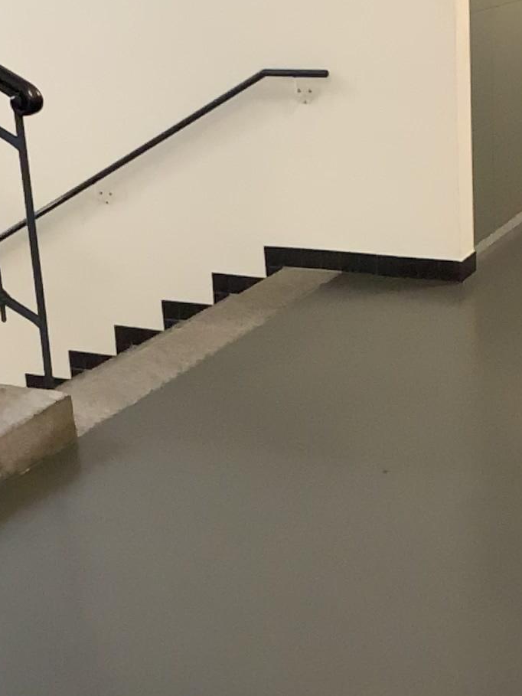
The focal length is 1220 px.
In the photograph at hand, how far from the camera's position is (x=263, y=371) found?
432 cm

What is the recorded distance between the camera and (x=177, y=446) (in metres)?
3.75

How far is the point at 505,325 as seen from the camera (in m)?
4.57

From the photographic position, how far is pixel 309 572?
9.71ft

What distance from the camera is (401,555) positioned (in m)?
3.01

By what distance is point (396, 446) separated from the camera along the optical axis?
3628 millimetres

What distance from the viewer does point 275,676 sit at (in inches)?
101

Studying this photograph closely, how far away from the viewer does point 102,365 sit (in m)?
4.48

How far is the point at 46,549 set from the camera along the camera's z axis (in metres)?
3.18
